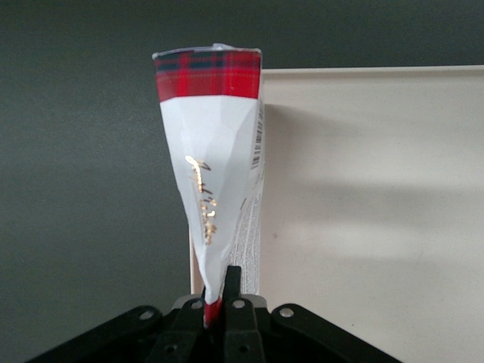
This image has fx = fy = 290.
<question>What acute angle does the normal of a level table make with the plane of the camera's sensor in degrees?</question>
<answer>About 82 degrees</answer>
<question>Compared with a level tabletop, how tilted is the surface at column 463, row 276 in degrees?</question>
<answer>About 0 degrees</answer>
